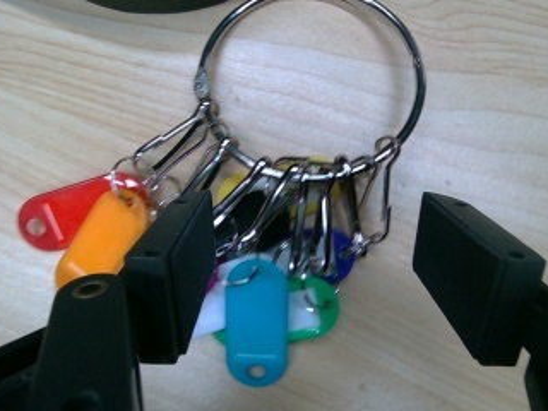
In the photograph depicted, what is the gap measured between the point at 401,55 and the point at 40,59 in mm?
148

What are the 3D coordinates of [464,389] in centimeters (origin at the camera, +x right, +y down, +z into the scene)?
(7.1, 6.8, 13.5)

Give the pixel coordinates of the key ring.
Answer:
(312, 84)

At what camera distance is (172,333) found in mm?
70

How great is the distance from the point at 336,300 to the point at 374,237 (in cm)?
2.7

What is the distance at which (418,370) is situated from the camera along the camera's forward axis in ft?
0.447

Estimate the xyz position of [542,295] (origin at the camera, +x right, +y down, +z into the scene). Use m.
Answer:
(0.050, 0.017, 0.068)

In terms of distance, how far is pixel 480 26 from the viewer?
0.153 meters

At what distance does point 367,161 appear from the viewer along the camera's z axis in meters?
0.123

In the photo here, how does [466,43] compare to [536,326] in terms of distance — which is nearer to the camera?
[536,326]

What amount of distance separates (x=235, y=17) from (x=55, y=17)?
7.4 cm

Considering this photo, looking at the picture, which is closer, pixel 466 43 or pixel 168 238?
pixel 168 238

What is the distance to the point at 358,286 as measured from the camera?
140 mm

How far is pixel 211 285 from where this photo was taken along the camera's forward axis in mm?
134

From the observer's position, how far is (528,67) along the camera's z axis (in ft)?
0.493

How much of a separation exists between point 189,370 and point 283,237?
0.199 ft

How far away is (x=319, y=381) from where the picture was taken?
0.447ft

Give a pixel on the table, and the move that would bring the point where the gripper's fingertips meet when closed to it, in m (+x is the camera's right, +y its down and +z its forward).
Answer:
(523,110), offset (0.090, -0.045, 0.036)

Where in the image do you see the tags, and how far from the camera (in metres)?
(257, 322), 0.126 metres

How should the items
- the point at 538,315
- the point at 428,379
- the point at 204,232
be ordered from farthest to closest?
the point at 428,379 > the point at 204,232 > the point at 538,315
